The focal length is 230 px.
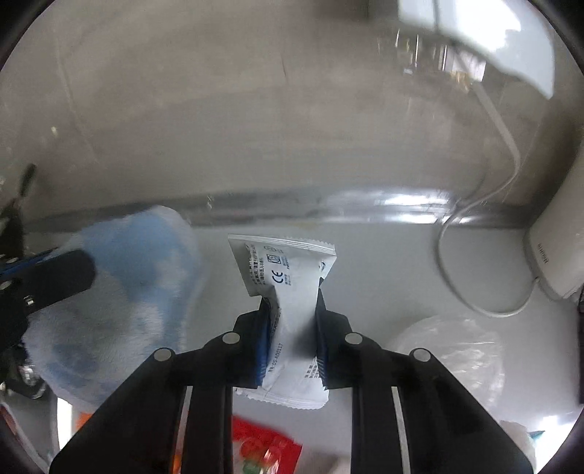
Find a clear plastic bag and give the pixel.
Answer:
(449, 350)

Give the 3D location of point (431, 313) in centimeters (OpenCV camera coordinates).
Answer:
(13.9, 7.3, 18.3)

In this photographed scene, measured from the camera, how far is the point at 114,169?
0.721 ft

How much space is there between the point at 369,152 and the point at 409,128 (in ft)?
0.17

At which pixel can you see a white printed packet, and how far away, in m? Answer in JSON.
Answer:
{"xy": [288, 277], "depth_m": 0.107}

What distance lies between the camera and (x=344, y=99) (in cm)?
16.8

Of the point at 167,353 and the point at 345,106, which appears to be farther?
the point at 345,106

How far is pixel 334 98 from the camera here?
16.9 cm

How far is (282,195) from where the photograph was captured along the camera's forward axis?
25.8cm

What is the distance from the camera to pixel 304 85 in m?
0.16

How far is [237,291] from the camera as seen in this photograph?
0.21 meters

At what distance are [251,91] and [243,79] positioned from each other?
1.4 centimetres

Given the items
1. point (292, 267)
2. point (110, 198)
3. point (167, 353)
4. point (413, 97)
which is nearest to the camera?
point (167, 353)

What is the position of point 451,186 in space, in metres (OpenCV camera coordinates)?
(0.208, -0.070, 0.231)

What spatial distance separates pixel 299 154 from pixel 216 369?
20.6cm

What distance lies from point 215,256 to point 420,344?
0.23 metres

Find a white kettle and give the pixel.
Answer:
(555, 255)

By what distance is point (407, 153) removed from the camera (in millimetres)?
205

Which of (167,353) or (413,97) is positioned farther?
(413,97)

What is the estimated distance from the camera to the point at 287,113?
0.18 m
